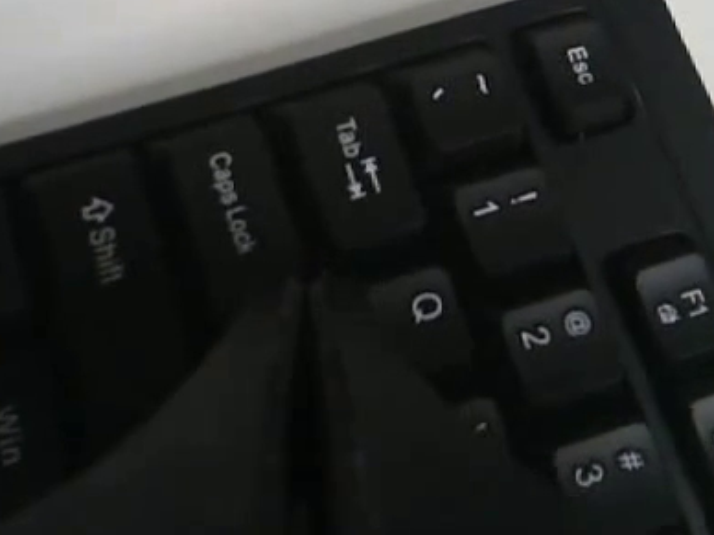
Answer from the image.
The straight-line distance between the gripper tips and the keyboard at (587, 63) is 66mm.
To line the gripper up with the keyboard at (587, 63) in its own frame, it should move 45mm to the right and 35mm up.
